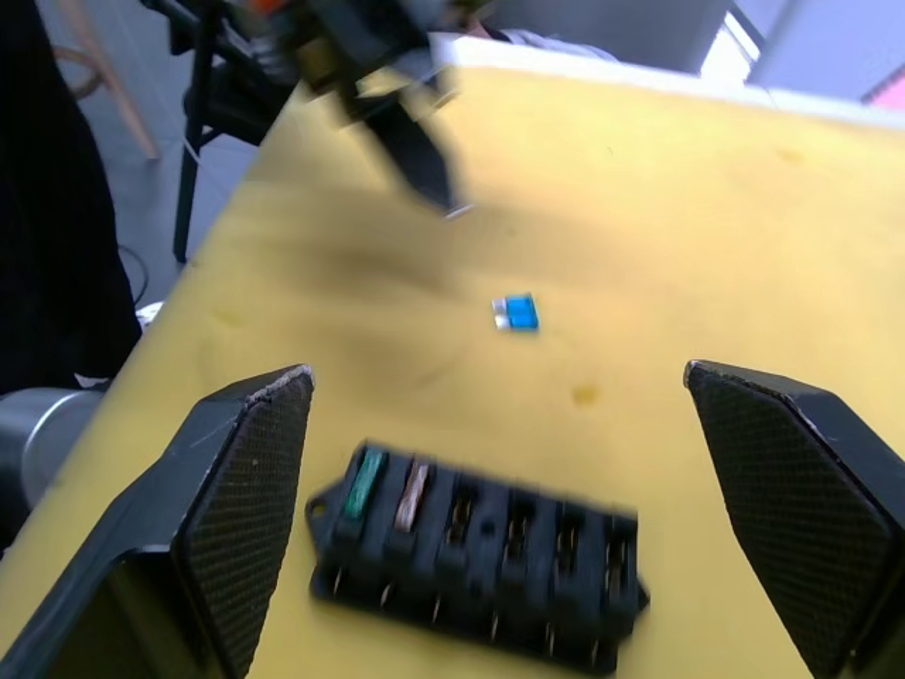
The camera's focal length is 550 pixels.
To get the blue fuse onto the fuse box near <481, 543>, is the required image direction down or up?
down
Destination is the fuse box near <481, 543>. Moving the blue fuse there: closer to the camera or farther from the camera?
closer
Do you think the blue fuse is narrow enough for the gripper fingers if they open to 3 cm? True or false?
true
